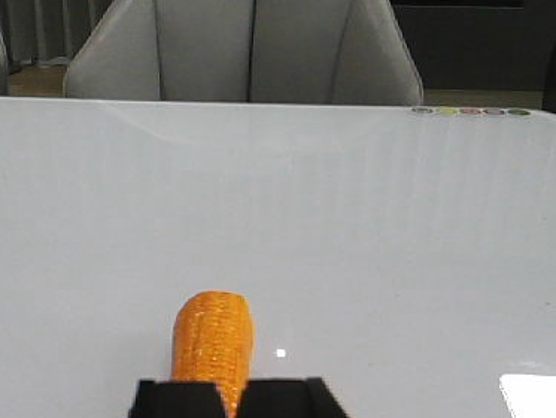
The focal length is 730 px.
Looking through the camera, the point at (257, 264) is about 0.532 m away.
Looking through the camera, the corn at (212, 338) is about 0.367 m away.
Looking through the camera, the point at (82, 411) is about 0.377 m away.
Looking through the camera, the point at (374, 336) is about 0.457 m away.
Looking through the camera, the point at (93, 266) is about 0.517 m away.
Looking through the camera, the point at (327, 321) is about 0.469 m away.
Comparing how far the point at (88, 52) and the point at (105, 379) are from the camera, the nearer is the point at (105, 379).
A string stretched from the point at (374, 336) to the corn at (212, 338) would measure 0.129 m.
